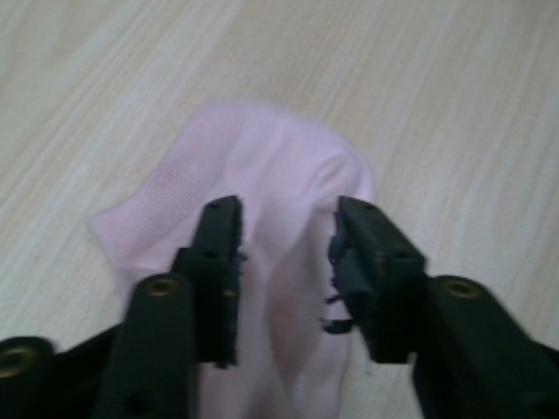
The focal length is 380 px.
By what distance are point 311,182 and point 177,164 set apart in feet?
0.17

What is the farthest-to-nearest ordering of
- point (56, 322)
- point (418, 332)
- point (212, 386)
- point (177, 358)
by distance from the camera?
1. point (56, 322)
2. point (212, 386)
3. point (418, 332)
4. point (177, 358)

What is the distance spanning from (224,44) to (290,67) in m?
0.03

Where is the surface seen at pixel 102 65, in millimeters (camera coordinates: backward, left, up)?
(-148, 71, 58)

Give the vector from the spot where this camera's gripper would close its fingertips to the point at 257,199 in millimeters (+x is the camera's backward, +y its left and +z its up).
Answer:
(-5, 9, 11)

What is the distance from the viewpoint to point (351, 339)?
0.12m

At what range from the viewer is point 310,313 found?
10.9cm

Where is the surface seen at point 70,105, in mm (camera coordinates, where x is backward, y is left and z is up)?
(-142, 81, 40)

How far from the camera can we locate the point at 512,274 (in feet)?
0.43

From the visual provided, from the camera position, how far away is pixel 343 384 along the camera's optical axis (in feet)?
0.39

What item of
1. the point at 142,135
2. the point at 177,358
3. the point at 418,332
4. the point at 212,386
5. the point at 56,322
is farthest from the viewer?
the point at 142,135

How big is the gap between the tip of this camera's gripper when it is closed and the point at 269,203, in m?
0.01

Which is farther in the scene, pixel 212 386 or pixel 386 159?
pixel 386 159

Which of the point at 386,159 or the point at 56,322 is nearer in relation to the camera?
the point at 56,322

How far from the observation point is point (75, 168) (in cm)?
13.5

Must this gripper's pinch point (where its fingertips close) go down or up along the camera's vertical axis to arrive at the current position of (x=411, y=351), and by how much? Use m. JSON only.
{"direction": "down", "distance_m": 0.021}

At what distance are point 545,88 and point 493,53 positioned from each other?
2.4cm

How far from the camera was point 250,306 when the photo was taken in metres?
0.11

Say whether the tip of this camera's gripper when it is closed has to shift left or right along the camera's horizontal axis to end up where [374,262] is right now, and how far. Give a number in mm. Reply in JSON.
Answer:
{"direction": "right", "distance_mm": 17}

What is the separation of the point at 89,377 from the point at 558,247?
148 millimetres

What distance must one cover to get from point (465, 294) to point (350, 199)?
38 millimetres

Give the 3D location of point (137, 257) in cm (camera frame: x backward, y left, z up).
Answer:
(-12.7, 4.9, -1.6)

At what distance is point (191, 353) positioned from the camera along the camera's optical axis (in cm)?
5.4

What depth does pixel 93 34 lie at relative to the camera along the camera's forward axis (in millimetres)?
152

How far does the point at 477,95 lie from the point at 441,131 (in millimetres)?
23

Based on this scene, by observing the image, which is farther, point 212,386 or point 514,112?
point 514,112

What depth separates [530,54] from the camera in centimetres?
15.8
